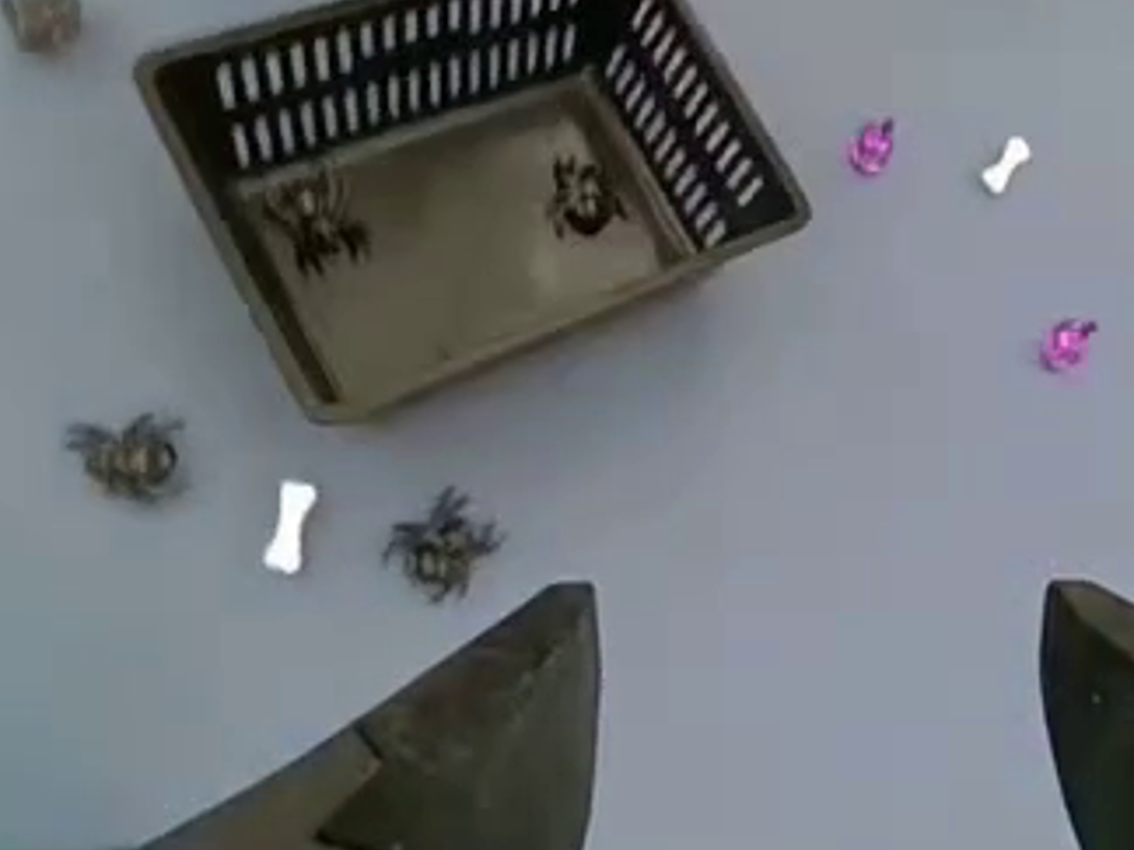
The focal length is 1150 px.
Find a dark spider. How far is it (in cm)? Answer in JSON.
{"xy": [579, 208], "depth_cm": 37.1}
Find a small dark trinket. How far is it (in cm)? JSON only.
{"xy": [439, 543], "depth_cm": 32.7}
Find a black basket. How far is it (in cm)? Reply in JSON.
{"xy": [526, 54], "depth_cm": 36.4}
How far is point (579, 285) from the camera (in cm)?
36.3
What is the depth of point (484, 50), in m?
0.353
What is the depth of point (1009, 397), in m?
0.401
